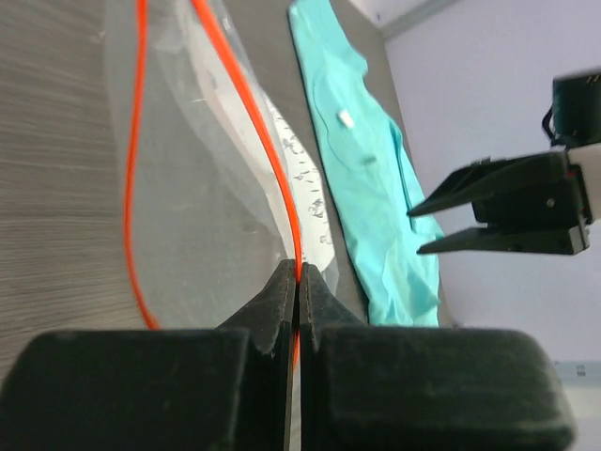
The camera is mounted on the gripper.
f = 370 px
Which one is more distant from the lens: the spot at x=161, y=223 or the spot at x=480, y=306?
=> spot at x=480, y=306
What's the camera depth reading for the spot at x=531, y=281 (cm)?
=> 74.0
please estimate depth for the spot at x=143, y=148
(Unit: cm)
=> 28.4
In terms of distance from the camera, does the spot at x=44, y=163 exceed the spot at x=344, y=287?
=> no
I need the actual distance from the spot at x=44, y=163 to the spot at x=193, y=311, not the on-screen one. (Unit: cm)
=> 14.2
depth of the spot at x=193, y=311
(Unit: cm)
=> 28.5
Could you work out the distance between the spot at x=143, y=148 and the spot at x=161, y=223 (cm)?
=> 6.0
How much distance lies between the spot at x=344, y=287 and the spot at x=480, y=306, point to point (cm)?
=> 48.9
